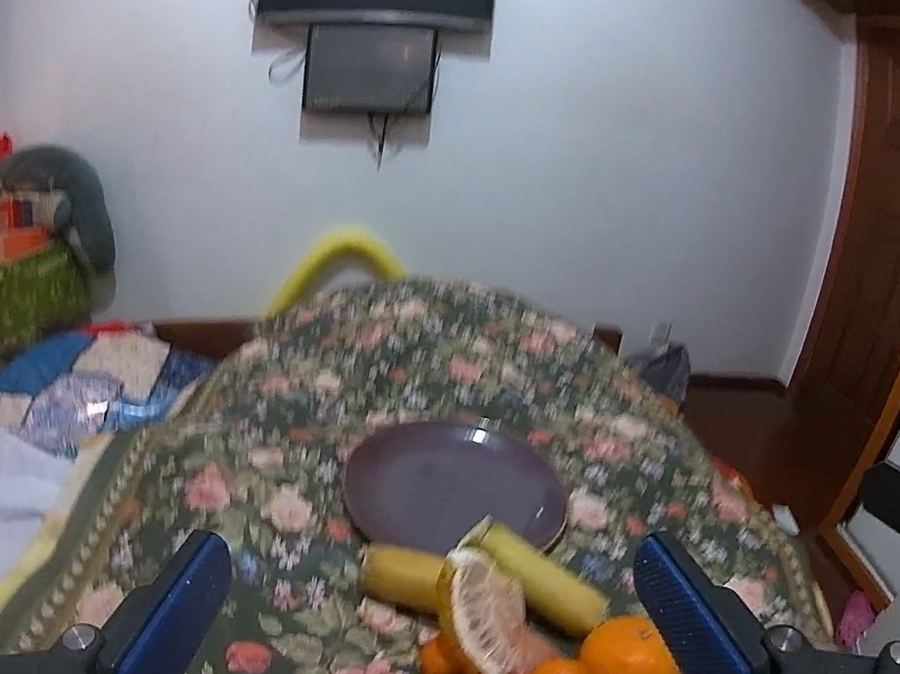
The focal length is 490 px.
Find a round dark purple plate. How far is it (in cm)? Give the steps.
Pixel: (421, 484)
Opposite edges: (344, 487), (563, 487)
Apparent span = 563 - 344 = 219 px
Real span ≈ 19.4 cm
Depth = focal length · real span / apparent span = 490 · 19.4 / 219 = 43.4 cm
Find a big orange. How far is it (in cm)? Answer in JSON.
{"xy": [626, 658], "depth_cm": 23.2}
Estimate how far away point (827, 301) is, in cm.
165.5
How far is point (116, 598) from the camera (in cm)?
27.1
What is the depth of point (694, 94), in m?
1.350
